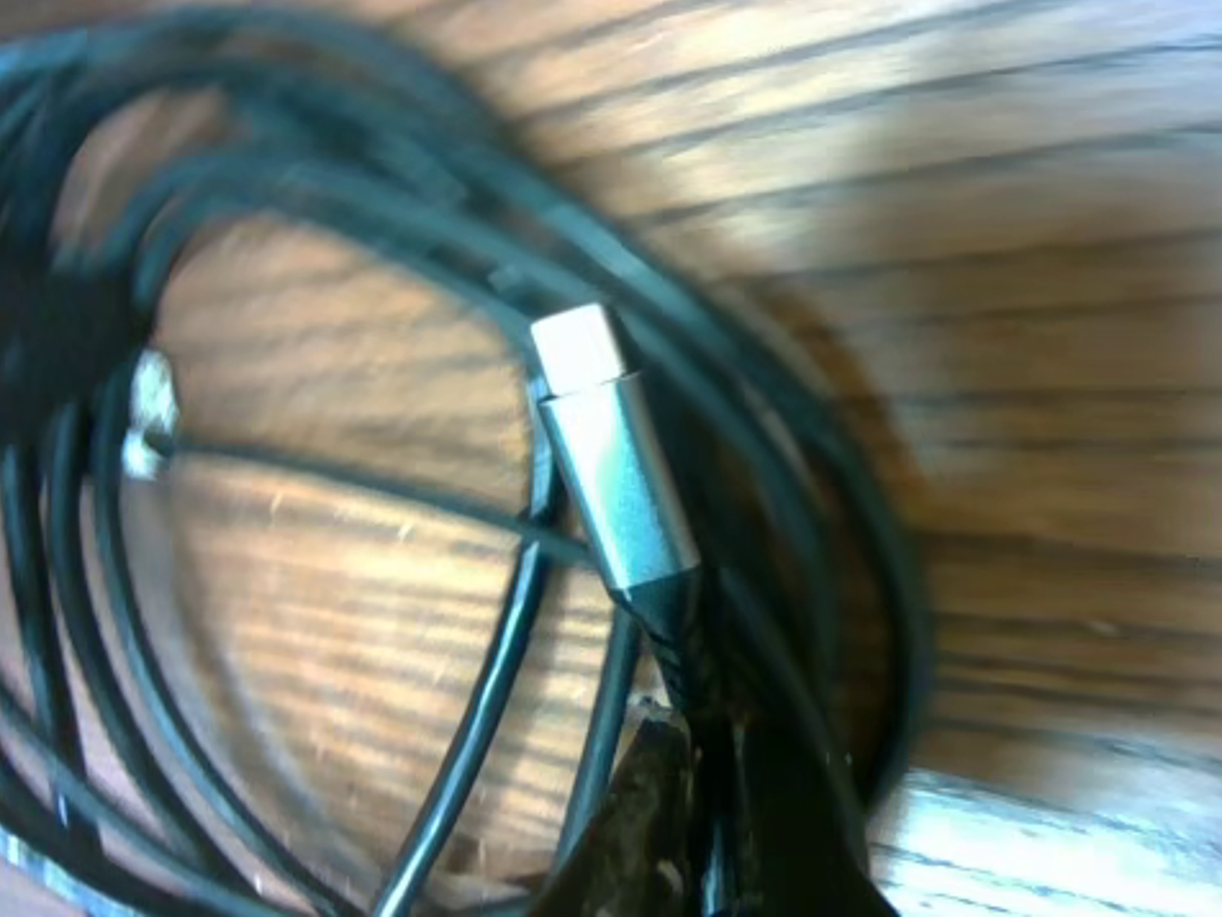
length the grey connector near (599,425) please Looks like 28 millimeters.
